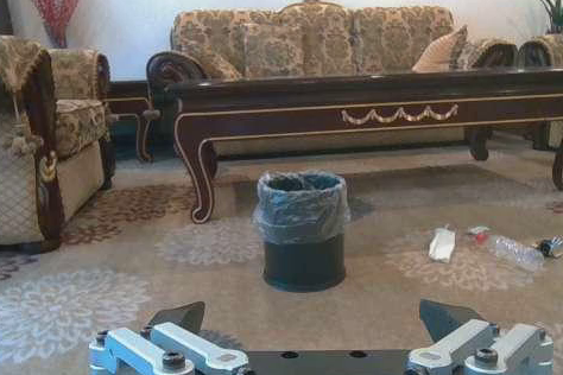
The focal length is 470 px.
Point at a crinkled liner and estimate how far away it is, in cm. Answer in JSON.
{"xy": [302, 208], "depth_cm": 113.9}
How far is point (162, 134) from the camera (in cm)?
312.1
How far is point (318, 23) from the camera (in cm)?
337.1
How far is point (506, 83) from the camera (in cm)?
179.5
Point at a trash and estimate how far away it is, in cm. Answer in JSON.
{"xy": [444, 241], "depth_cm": 143.0}
